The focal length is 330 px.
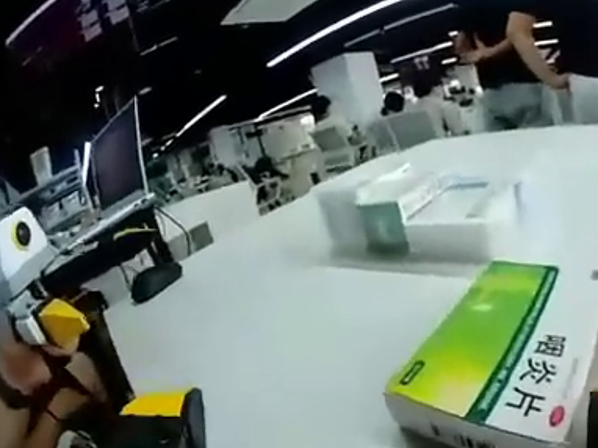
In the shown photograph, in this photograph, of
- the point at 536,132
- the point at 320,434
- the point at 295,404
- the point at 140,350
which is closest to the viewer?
the point at 320,434

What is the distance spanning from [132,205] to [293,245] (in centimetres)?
47.1

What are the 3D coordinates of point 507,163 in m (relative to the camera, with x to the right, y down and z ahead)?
(0.376, -0.120, 0.515)

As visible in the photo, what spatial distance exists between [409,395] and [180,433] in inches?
3.45

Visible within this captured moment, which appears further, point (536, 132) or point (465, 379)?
point (536, 132)

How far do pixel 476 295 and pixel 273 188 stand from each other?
3840mm

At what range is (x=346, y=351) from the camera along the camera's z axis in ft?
0.662

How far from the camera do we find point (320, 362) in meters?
0.201

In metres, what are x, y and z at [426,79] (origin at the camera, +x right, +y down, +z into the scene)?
(1.197, -1.496, 2.946)

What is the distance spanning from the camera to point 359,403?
0.506ft

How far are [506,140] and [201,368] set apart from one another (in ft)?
2.983

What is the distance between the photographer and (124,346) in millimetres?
339

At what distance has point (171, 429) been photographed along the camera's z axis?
7.5 cm

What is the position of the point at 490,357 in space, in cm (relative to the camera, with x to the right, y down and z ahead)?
(7.7, 5.6, 11.2)

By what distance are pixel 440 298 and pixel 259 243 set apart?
1.213 feet

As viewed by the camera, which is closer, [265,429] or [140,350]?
[265,429]

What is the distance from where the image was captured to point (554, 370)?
3.48 inches

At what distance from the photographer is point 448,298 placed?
0.211 meters

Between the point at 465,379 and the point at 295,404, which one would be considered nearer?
the point at 465,379

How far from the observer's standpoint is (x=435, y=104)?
231.6cm

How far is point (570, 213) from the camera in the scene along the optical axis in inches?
9.87

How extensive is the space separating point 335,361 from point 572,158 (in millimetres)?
534

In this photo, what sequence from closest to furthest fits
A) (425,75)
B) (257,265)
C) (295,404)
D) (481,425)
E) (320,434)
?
(481,425)
(320,434)
(295,404)
(257,265)
(425,75)
